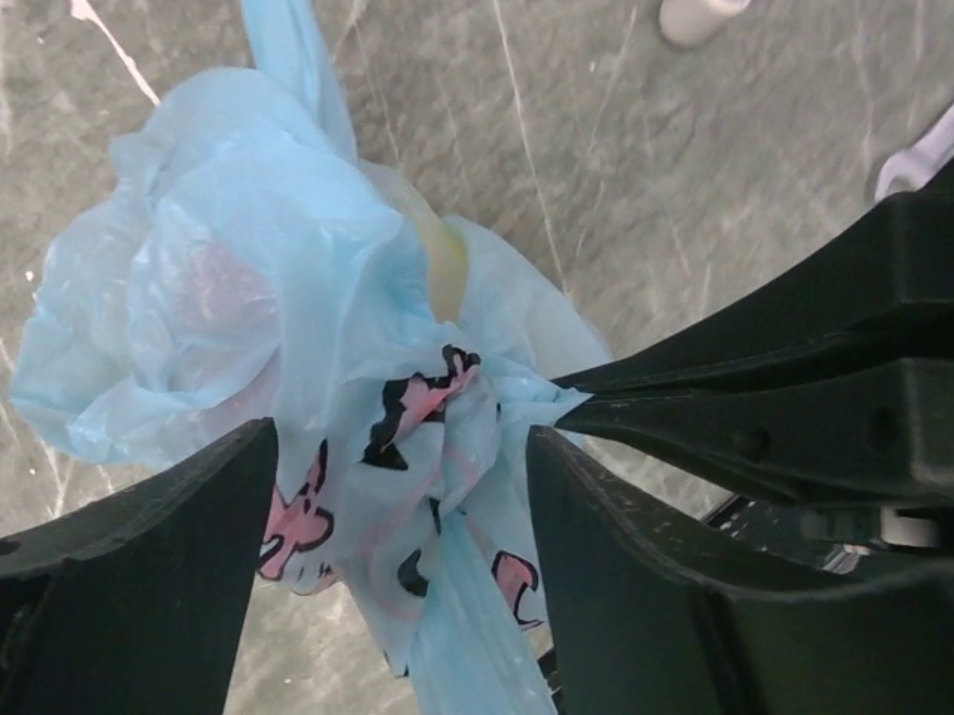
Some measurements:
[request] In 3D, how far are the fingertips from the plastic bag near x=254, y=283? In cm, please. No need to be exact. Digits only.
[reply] 6
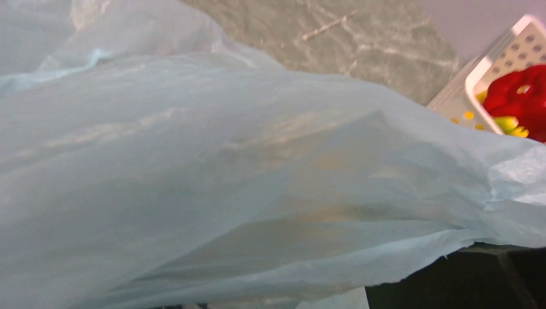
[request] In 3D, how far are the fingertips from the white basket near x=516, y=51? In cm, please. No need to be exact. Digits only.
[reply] 40
